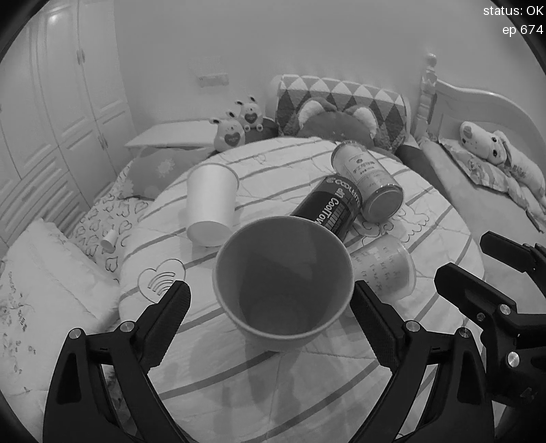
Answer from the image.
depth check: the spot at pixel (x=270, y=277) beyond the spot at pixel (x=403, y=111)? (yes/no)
No.
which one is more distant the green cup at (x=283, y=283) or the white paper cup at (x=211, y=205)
The white paper cup.
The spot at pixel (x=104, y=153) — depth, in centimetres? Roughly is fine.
129 cm.
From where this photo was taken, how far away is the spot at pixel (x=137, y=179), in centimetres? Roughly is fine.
98 cm.
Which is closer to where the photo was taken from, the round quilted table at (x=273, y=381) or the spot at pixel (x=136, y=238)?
The round quilted table at (x=273, y=381).
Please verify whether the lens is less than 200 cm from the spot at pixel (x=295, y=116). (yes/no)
Yes.
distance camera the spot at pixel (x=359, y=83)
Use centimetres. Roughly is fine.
86 cm.
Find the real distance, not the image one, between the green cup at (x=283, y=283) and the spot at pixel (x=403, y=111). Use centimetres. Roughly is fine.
105 cm.
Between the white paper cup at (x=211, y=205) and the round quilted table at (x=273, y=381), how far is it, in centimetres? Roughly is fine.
18 cm.
